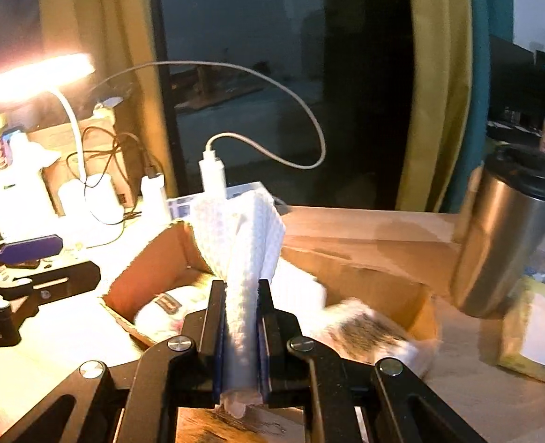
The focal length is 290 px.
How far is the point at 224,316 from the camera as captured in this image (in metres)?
0.098

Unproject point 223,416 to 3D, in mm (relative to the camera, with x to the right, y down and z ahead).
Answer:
(-32, 146, 179)

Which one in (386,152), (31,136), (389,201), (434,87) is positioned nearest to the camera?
(31,136)

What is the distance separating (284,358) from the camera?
7.7cm

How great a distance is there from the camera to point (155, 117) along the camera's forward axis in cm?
46.6

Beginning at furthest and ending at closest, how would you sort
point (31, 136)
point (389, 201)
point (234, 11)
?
point (389, 201) > point (234, 11) > point (31, 136)

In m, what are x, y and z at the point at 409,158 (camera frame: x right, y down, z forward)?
(0.403, -0.178, 0.759)

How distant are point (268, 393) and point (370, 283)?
0.611ft

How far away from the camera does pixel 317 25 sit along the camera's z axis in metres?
0.623

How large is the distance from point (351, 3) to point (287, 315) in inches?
32.21

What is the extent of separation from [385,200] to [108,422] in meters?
0.967

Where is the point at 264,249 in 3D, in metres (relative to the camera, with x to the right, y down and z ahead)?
(-0.004, 0.012, 0.129)

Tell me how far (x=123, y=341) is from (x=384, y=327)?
239mm

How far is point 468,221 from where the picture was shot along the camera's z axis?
9.90 inches

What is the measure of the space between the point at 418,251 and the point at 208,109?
0.536 meters

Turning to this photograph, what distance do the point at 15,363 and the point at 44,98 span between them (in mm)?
515

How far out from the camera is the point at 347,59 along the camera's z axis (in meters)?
0.673

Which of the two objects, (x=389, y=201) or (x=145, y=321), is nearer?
(x=145, y=321)

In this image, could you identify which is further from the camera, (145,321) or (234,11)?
(234,11)

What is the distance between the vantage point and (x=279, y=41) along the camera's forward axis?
63.0 centimetres

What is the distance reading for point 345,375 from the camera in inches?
2.63

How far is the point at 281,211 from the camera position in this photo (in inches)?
17.10

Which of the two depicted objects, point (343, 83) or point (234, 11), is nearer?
point (234, 11)
